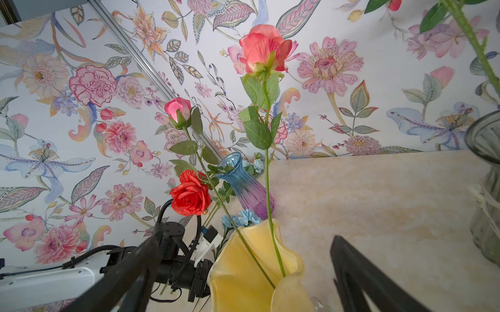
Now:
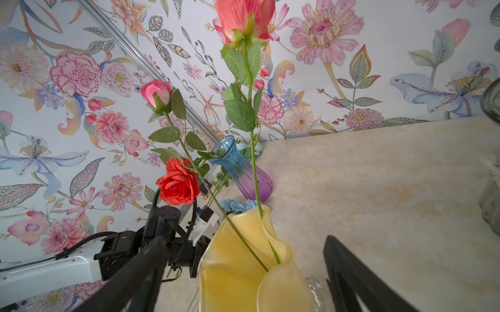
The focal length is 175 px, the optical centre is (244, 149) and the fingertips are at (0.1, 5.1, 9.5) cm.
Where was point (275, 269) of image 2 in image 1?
[286, 280]
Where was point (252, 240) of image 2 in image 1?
[260, 253]
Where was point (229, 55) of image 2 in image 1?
[249, 82]
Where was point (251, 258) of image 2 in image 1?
[258, 271]
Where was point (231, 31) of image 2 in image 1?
[254, 64]
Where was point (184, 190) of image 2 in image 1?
[196, 201]
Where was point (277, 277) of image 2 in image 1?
[288, 287]
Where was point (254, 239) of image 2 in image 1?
[261, 253]
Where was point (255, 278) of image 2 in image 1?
[260, 293]
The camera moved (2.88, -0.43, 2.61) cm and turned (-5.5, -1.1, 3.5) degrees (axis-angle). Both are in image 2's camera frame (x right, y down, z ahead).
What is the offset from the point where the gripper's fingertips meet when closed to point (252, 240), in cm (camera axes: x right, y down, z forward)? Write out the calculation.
In image 1: (260, 253)
Lens distortion: small
Without the rotation = (260, 253) rotated by (5.5, 1.1, -3.5) degrees = (268, 230)
Parallax in x = 268 - 252 = 16 px
Pixels from centre = 268 - 244 = 24 px
Depth = (focal length · move right - pixels from centre · move ahead) / parallax = (175 · 2.88 - 24 · 2.61) / 16 = (504 - 62.64) / 16 = 441.36 / 16 = 27.6 cm
Right of the camera ≈ 1.4 cm
Down from the camera ≈ 13.4 cm
From the fingertips = (right, down, depth) - fingertips = (1.4, 13.4, 27.6) - (0.1, 5.1, 9.5) = (1.3, 8.3, 18.1) cm
If I closed now, would that point be between the fingertips? no
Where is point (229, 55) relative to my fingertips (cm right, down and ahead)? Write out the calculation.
In image 1: (249, 82)
Lens distortion: small
Without the rotation = (249, 82) rotated by (5.5, 1.1, -3.5) degrees = (248, 62)
Parallax in x = 248 - 229 = 19 px
Pixels from centre = 248 - 244 = 4 px
Depth = (focal length · move right - pixels from centre · move ahead) / parallax = (175 · 2.88 - 4 · 2.61) / 19 = (504 - 10.44) / 19 = 493.56 / 19 = 26.0 cm
Right of the camera ≈ -2.2 cm
Down from the camera ≈ -13.1 cm
From the fingertips = (right, down, depth) - fingertips = (-2.2, -13.1, 26.0) - (0.1, 5.1, 9.5) = (-2.3, -18.2, 16.5) cm
If I closed now, would that point be between the fingertips? no
